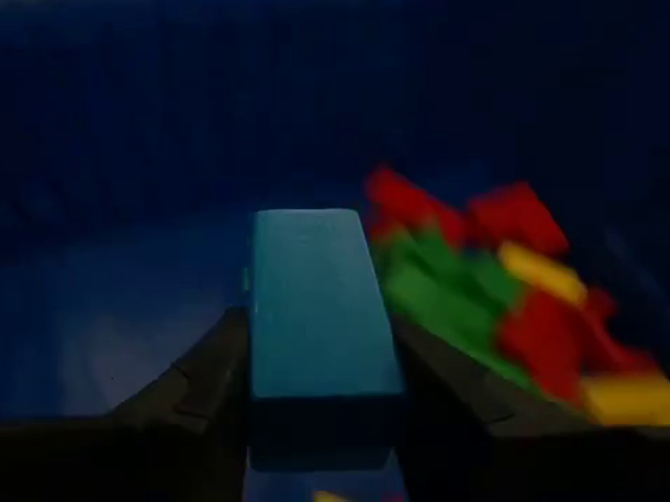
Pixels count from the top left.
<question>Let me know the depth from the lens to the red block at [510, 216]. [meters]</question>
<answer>0.393</answer>
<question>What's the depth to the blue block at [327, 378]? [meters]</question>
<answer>0.086</answer>
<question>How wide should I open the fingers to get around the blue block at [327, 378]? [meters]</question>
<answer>0.028</answer>
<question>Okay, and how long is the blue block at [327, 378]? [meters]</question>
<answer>0.064</answer>
